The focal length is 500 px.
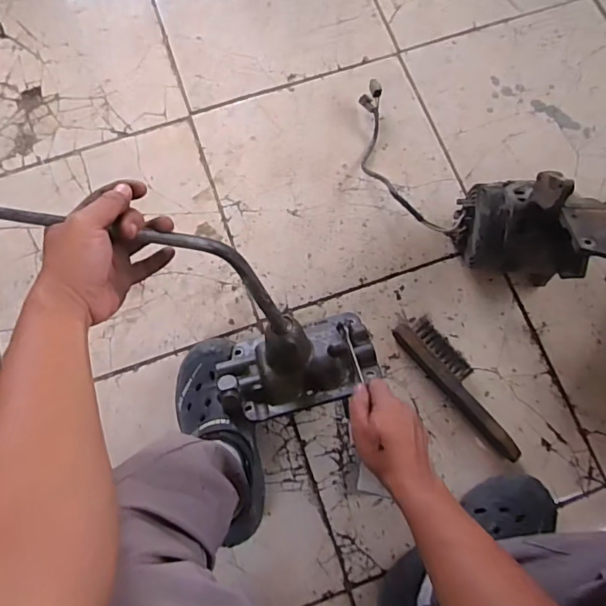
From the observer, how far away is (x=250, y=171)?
864mm

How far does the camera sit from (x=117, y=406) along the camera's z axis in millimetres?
766

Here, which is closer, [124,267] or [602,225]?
[124,267]

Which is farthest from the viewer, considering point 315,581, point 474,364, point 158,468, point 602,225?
point 474,364

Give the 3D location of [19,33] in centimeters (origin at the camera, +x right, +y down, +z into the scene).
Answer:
(-53.4, -50.6, 94.3)

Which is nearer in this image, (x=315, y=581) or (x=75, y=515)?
(x=75, y=515)

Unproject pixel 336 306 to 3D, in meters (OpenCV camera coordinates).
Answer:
(0.054, 0.006, 0.798)

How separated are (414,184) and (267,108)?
0.293 meters

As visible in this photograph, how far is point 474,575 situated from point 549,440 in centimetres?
41.5

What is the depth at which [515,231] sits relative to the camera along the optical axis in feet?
2.204

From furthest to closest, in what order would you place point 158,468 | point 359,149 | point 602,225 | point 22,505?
point 359,149
point 602,225
point 158,468
point 22,505

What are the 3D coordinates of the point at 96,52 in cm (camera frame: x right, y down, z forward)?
(-38.2, -46.4, 92.8)

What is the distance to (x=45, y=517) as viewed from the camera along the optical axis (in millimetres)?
256

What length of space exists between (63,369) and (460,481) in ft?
1.973

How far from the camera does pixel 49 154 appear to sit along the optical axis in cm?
88.1

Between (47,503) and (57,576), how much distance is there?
0.038m

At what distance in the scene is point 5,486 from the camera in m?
0.260

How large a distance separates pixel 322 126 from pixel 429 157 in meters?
0.195

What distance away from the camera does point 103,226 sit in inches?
15.81

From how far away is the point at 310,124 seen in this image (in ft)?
2.897

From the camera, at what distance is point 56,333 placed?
13.97 inches

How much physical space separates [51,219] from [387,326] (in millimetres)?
522

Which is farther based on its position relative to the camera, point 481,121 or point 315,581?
point 481,121
